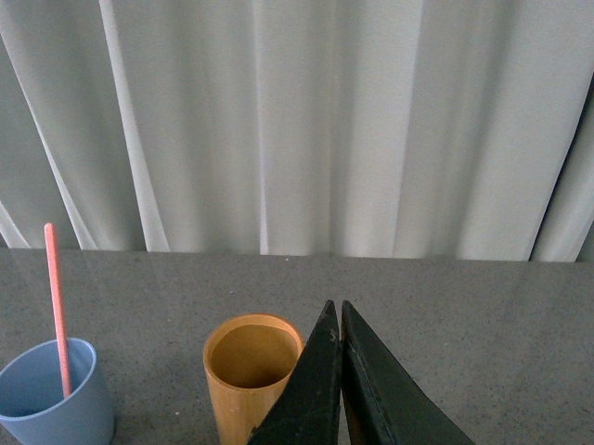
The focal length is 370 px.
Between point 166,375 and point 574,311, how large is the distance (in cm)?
54.7

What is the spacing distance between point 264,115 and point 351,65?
5.18 inches

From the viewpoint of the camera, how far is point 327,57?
1.573ft

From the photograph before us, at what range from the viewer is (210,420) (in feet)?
1.242

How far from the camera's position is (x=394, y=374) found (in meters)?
0.072

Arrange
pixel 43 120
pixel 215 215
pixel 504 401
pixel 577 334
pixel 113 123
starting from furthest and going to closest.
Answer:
pixel 215 215, pixel 113 123, pixel 43 120, pixel 577 334, pixel 504 401

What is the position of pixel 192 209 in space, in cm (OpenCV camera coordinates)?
(-17.1, -3.0, 60.3)

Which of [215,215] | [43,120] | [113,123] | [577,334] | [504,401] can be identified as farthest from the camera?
[215,215]

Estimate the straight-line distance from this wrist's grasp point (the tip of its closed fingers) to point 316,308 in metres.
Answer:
0.431

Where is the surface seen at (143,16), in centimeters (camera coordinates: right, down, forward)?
(-18.6, -25.5, 44.1)

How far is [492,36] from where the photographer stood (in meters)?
0.452

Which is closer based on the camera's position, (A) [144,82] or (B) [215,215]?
(A) [144,82]

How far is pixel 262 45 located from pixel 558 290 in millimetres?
548

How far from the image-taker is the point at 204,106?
1.757 ft

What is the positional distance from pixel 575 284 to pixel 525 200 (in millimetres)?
151

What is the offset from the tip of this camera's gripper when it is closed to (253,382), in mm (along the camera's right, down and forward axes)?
(-50, 126, 252)

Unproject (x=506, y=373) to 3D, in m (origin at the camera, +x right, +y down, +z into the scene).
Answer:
(0.243, 0.170, 0.426)

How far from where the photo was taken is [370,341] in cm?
8.1

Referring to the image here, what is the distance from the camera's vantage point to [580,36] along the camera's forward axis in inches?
17.19

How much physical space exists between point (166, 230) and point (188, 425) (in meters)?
0.329

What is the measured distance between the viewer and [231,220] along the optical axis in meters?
0.651

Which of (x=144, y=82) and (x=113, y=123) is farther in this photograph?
(x=113, y=123)

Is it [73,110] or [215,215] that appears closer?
[73,110]

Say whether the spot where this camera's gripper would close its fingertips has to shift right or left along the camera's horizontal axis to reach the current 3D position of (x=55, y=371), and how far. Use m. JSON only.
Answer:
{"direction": "left", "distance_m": 0.235}

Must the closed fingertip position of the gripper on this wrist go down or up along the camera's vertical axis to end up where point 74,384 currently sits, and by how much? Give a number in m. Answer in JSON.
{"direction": "down", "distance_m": 0.124}

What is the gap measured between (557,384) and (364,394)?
46.8cm

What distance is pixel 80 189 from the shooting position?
576 mm
